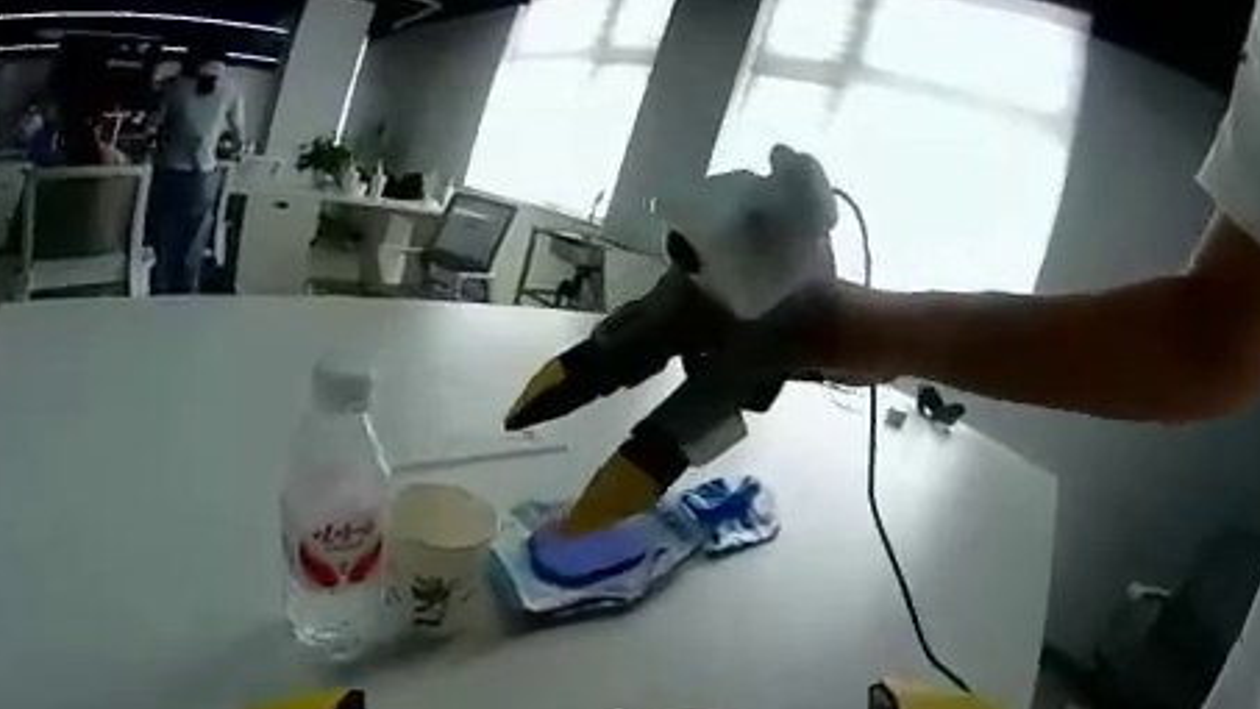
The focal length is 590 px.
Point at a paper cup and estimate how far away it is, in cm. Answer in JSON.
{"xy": [443, 526], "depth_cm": 34.0}
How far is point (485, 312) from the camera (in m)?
1.137
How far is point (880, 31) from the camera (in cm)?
212.5
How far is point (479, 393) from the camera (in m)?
0.738
